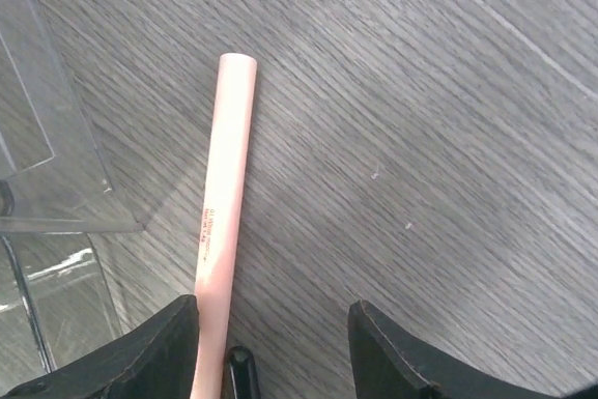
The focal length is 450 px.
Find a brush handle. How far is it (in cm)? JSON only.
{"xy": [235, 85], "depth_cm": 14.8}
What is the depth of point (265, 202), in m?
0.16
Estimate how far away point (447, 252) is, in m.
0.15
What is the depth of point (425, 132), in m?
0.15
